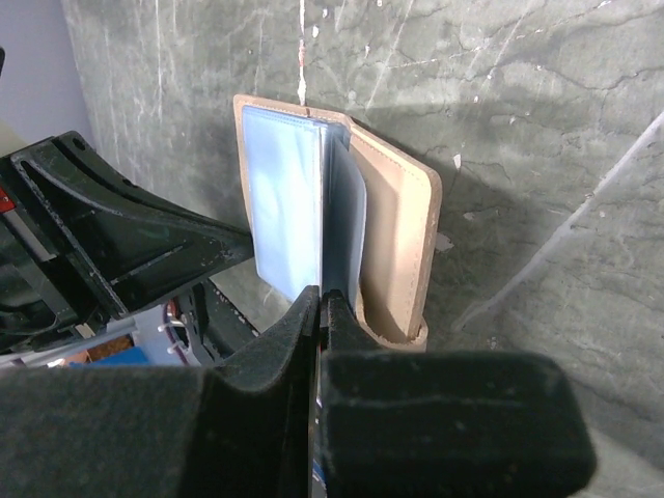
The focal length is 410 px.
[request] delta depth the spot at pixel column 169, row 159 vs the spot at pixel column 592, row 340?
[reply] 230mm.
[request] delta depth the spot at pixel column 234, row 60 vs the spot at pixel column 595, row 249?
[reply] 110mm.
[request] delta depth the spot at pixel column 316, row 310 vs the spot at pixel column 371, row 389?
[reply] 88mm.
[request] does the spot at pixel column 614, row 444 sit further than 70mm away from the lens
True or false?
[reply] True.
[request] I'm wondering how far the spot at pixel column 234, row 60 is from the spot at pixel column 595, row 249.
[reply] 190mm.
